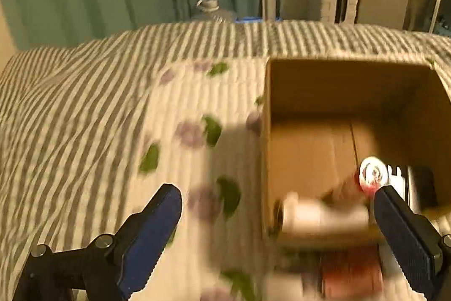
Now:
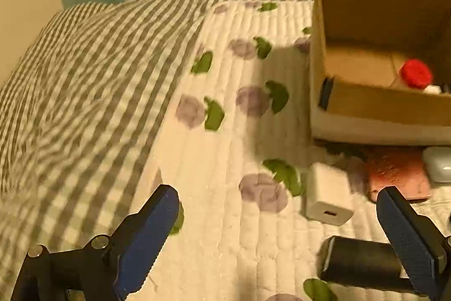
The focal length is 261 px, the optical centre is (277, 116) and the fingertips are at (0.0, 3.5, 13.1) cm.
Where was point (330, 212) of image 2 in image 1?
out of view
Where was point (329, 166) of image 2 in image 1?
[284, 272]
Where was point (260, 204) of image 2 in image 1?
out of view
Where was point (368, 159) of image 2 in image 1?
[323, 257]
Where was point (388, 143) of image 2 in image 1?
[342, 247]
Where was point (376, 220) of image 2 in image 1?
out of view
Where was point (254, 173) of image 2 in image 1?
[211, 292]
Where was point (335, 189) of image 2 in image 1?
[289, 297]
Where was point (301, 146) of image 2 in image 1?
[255, 250]
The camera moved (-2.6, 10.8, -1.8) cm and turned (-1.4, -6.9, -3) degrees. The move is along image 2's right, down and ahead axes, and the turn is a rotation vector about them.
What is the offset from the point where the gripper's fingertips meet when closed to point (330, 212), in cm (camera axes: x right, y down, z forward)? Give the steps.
Match in image 1: out of view, so can't triangulate
Depth by eye ≈ 21.0 cm
Right of the camera ≈ 4.6 cm
Down from the camera ≈ 8.3 cm
Offset = (right, down, depth) − fingertips = (4.6, 8.3, 21.0) − (0.0, 3.5, 13.1) = (4.6, 4.8, 7.9) cm
Is that point where the fingertips would close? no
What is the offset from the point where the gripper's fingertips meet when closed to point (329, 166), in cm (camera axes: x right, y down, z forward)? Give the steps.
Match in image 1: (284, 272)
Lens distortion: too large to triangulate
Depth by eye ≈ 26.7 cm
Right of the camera ≈ 5.5 cm
Down from the camera ≈ 5.3 cm
Offset = (right, down, depth) − fingertips = (5.5, 5.3, 26.7) − (0.0, 3.5, 13.1) = (5.5, 1.8, 13.6) cm
Is that point where the fingertips would close? no
